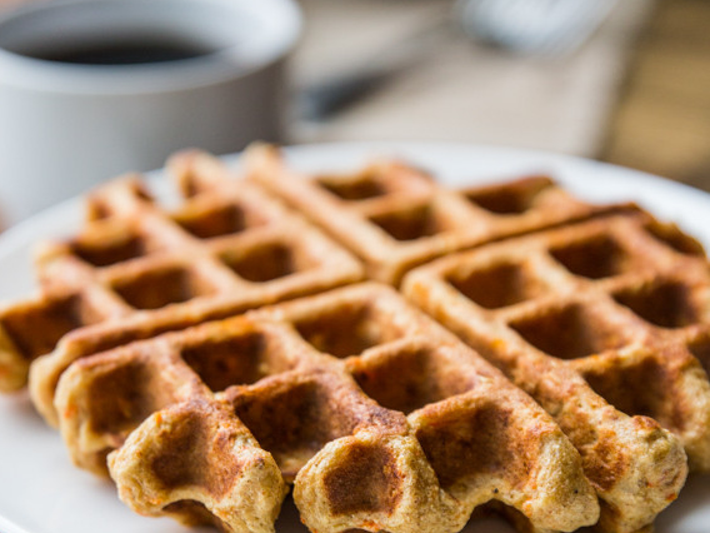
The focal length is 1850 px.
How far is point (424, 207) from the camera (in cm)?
49.1
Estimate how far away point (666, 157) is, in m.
0.609
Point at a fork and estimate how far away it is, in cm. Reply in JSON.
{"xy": [494, 16], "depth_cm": 67.4}
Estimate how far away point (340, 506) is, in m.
0.398
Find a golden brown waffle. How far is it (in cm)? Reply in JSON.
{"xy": [321, 426], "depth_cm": 42.2}
